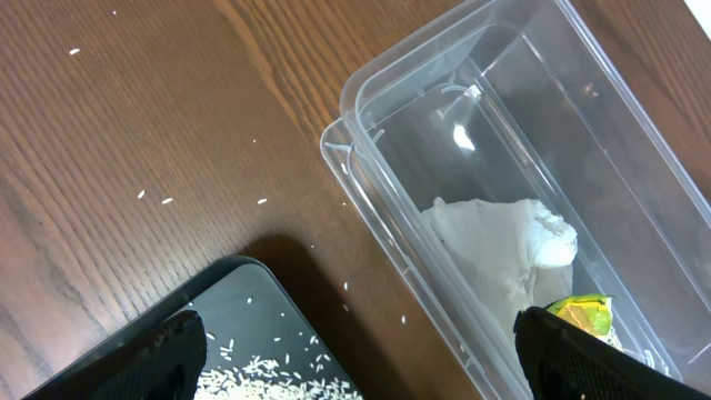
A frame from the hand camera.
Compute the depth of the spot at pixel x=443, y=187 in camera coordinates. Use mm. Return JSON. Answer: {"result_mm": 281}
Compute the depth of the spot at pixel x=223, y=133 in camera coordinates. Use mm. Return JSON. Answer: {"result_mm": 266}
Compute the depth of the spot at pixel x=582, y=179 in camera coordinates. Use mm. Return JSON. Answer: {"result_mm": 295}
